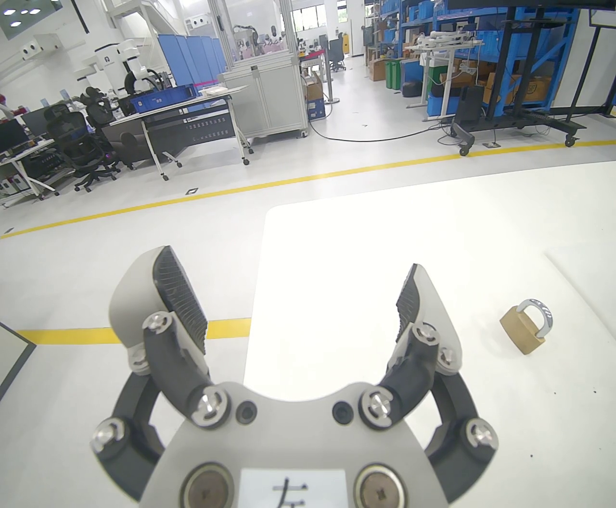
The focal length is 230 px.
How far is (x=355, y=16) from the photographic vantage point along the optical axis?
5.687m

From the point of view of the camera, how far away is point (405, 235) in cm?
39.9

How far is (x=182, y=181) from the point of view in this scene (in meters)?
2.683

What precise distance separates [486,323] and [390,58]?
276.39 inches

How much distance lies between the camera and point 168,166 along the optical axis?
317.6 cm

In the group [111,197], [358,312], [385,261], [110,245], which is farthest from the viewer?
[111,197]

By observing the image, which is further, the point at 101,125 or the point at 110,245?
the point at 101,125

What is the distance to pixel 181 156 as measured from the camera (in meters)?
3.408

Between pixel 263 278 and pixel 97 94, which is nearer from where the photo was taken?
pixel 263 278

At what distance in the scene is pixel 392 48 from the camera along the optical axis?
5.208 m

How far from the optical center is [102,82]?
3.180 metres

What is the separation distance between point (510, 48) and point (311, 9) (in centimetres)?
569.3

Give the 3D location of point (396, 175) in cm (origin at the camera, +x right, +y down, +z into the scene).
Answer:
(81.2, -66.6, 192.7)

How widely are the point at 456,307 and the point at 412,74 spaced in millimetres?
5015

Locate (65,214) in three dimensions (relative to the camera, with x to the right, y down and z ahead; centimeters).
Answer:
(-294.8, -50.0, 271.0)

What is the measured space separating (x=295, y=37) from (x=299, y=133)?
1.053 metres

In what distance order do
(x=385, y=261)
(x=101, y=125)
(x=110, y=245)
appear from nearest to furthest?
(x=385, y=261) < (x=110, y=245) < (x=101, y=125)

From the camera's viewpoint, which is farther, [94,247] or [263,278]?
[94,247]

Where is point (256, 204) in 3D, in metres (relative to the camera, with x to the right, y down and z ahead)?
(-0.380, -0.434, 1.995)

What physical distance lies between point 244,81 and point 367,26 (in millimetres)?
6159

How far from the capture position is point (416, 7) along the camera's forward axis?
3.845 metres

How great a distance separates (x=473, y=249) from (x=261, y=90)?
313.1 cm

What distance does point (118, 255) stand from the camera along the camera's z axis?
1.818 m
